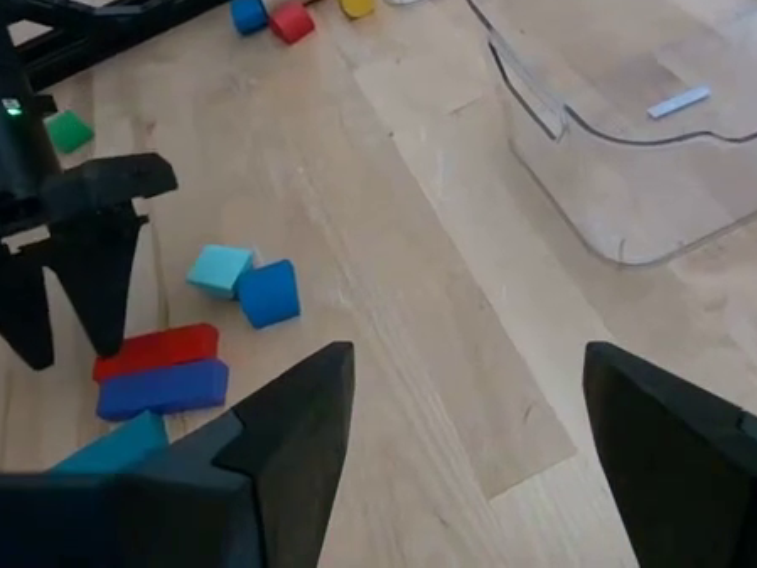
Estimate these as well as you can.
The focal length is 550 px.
Which sideways direction should the gripper take to line up with the red block at x=187, y=342?
left
is the robot's hand on the left or right of the blue block at x=184, y=388 in this shot?
right
Which way in the image should the gripper move, vertically, to back off from the blue block at x=184, y=388? Reply with up or down.
up
Assess: does a 31cm forward motion of the gripper leave the fingertips short of the red block at x=187, y=342?
no
